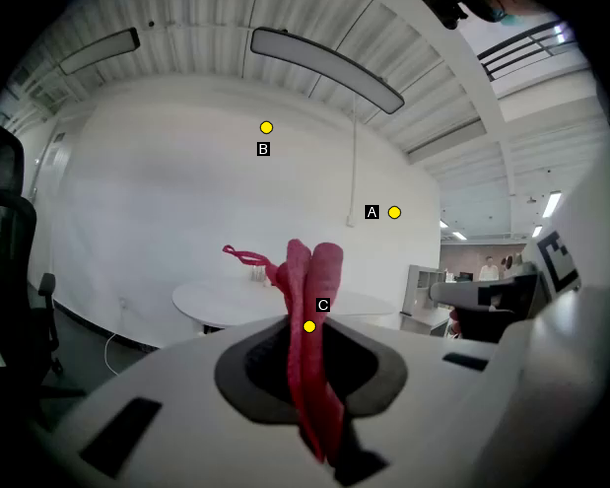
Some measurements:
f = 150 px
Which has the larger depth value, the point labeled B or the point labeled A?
My answer is the point labeled A.
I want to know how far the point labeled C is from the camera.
The point labeled C sits about 7.9 centimeters away.
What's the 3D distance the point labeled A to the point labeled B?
Roughly 141.2 centimeters.
